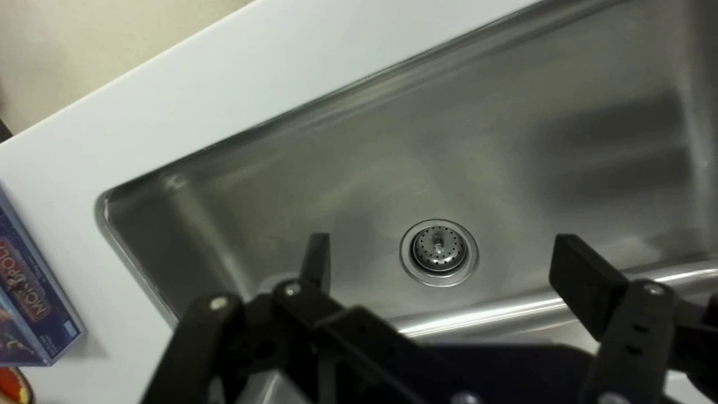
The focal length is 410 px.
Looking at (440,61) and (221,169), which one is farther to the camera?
(221,169)

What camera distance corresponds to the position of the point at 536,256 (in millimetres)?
582

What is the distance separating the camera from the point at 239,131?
423 mm

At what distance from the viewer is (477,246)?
60.0 cm

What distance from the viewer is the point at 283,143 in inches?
22.91

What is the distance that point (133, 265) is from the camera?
1.820 feet

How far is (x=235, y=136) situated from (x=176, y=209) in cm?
26.6

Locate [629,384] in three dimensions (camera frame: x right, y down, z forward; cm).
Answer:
(4.7, 3.2, 7.2)

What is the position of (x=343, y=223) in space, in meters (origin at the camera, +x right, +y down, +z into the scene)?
(-0.029, 0.029, 0.621)

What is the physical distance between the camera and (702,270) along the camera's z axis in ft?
1.679

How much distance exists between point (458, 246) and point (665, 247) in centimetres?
26.1

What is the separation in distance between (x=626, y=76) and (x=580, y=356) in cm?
47.8

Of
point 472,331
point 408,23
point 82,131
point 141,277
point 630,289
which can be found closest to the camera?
point 630,289

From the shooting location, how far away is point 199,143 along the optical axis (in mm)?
441

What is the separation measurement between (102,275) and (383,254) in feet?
1.297

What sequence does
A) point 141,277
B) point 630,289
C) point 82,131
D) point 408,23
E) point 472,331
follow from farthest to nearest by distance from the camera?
1. point 472,331
2. point 141,277
3. point 82,131
4. point 408,23
5. point 630,289

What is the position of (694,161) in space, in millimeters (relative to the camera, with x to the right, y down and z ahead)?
(386, -50, 479)

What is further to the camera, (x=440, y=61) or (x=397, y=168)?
(x=397, y=168)

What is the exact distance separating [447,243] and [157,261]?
424 millimetres

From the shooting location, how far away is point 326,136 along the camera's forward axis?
0.566 metres

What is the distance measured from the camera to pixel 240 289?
70.7 centimetres

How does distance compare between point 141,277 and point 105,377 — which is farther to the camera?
point 105,377

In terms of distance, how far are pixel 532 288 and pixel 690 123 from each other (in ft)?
0.931
